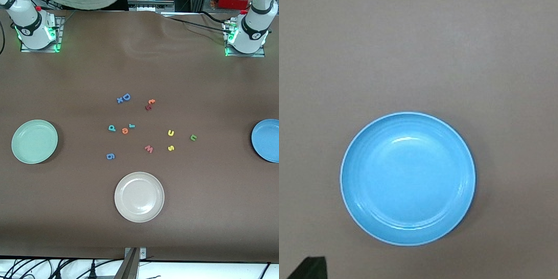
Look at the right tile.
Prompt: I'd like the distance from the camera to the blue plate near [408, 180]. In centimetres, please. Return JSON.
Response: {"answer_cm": 61.0}

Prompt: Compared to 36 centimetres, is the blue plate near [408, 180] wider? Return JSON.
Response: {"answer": false}

